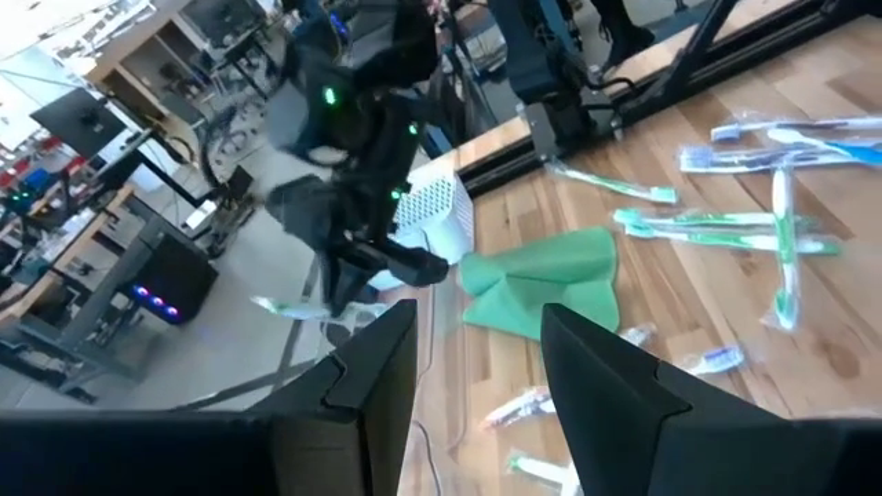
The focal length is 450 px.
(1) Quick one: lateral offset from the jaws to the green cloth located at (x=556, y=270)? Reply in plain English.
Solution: Approximately 11.8 cm to the right.
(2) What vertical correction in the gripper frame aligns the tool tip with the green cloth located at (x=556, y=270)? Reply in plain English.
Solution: It's 14.1 cm down.
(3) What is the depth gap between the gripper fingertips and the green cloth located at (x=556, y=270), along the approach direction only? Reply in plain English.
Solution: 38.2 cm more.
